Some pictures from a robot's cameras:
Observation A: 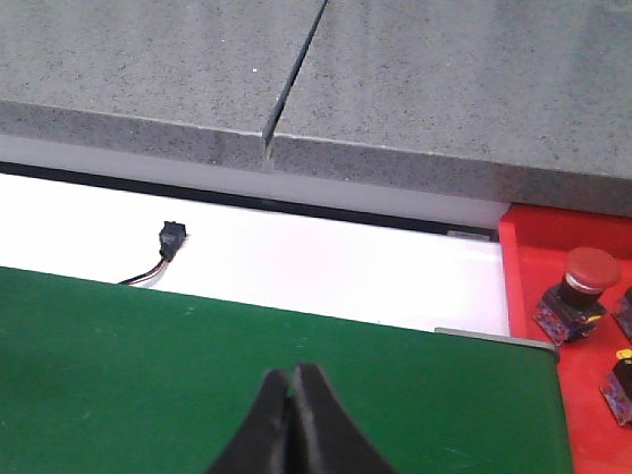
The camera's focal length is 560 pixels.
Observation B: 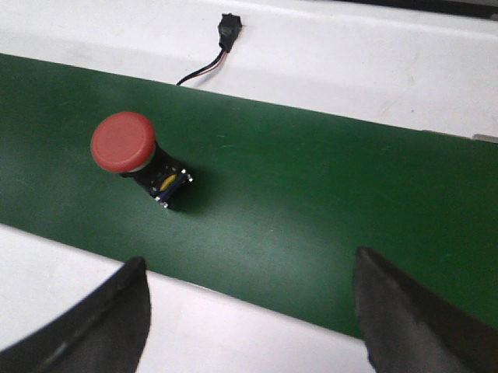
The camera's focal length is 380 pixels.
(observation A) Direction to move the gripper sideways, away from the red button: left.
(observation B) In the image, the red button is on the left.
